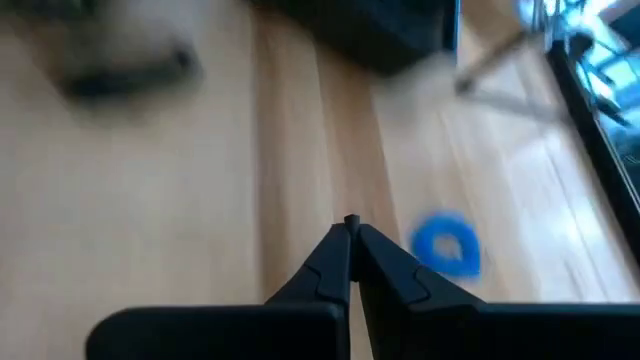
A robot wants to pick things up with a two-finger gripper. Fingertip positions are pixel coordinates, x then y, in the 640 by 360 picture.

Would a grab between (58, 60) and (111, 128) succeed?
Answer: Yes

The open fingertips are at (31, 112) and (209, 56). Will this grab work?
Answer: Yes

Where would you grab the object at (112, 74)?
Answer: [[53, 106], [200, 65]]

